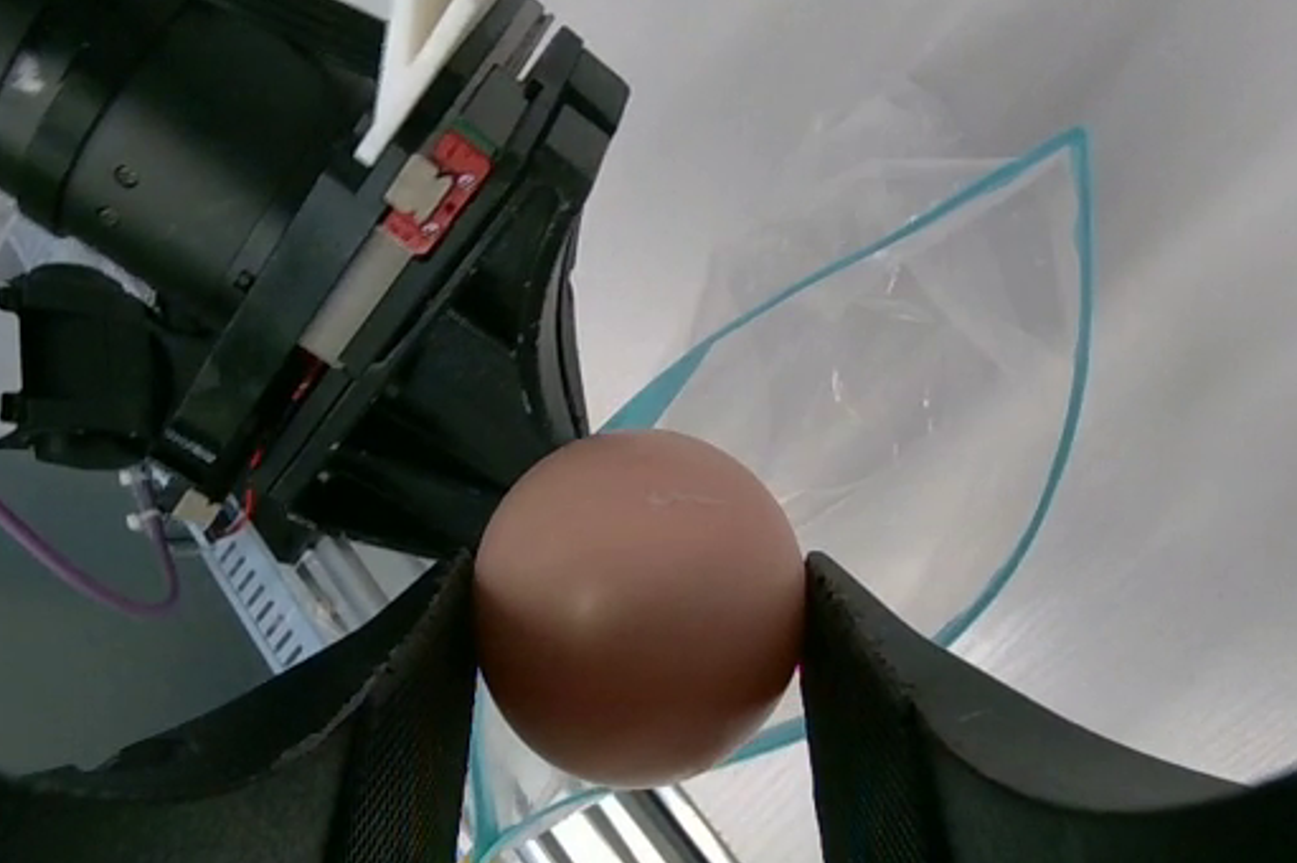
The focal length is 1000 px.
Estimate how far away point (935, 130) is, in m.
0.381
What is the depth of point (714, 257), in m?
0.424
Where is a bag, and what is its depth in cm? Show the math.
Pixel: (889, 364)
Endpoints: (759, 227), (1078, 430)
Apparent size = √((1078 - 759)² + (430 - 227)²) = 378 px
True size ≈ 15.0 cm
Depth = focal length · true size / apparent size = 1000 · 15.0 / 378 = 39.7 cm
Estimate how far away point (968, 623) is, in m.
0.370
